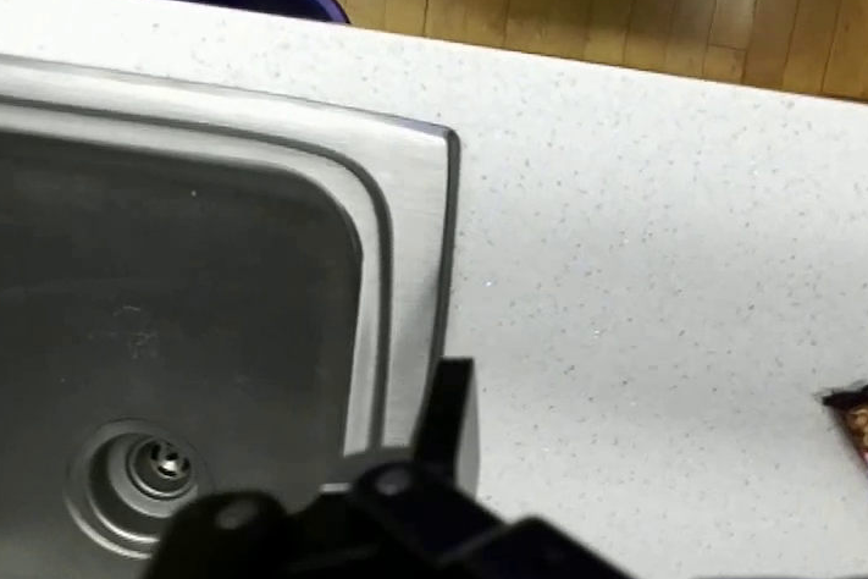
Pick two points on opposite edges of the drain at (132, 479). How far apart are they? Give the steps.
True span ≈ 9.7 cm
Endpoints: (85, 531), (172, 437)
Span in pixels = √((172 - 85)² + (531 - 437)²) = 128 px
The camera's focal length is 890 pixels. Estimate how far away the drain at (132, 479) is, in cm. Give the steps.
Depth = focal length × true span / span in pixels = 890 × 9.7 / 128 = 67.4 cm
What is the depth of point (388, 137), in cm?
46.6
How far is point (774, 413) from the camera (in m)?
0.508
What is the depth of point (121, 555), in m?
0.696
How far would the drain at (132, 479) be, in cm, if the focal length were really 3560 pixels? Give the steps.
Depth = focal length × true span / span in pixels = 3560 × 9.7 / 128 = 269.8 cm
